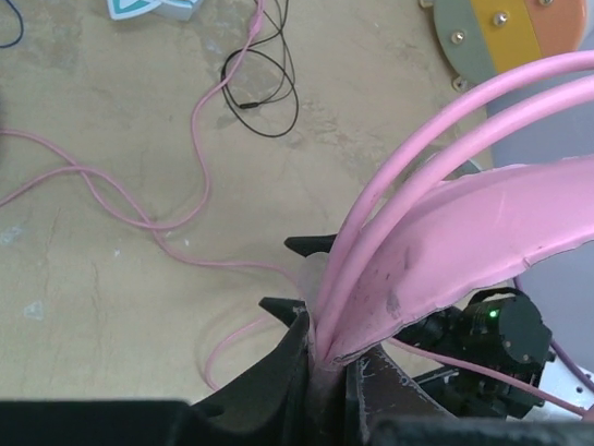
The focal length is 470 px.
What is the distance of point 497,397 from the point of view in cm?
41.3

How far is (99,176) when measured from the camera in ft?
1.62

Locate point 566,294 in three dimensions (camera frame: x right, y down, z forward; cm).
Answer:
(50.2, 13.4, 80.6)

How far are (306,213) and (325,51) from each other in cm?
23.9

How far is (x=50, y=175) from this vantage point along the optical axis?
47.0 cm

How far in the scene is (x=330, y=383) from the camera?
0.10 meters

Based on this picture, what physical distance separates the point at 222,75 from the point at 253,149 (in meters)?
0.09

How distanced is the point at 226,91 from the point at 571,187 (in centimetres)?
53.2

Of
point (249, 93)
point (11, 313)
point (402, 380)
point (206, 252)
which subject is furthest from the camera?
point (249, 93)

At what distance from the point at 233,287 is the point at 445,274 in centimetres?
47.8

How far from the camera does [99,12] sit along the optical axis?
1.689 feet

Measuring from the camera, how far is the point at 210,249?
0.55 m

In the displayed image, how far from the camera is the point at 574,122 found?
78.8cm

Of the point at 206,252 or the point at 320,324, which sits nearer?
the point at 320,324

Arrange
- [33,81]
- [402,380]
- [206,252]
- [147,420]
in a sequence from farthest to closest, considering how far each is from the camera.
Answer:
1. [206,252]
2. [33,81]
3. [402,380]
4. [147,420]

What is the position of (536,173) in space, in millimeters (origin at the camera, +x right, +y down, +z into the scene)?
(54, -11, 99)

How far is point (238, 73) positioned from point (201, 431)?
59.4 centimetres

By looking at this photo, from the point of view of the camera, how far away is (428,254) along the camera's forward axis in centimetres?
9.8

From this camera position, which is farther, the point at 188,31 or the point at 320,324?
the point at 188,31

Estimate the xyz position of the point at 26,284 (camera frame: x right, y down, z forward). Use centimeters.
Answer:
(-23.6, 5.5, 44.9)

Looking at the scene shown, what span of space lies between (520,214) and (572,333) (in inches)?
34.17

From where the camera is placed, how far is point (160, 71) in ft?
1.78

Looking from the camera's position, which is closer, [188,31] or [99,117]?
[99,117]
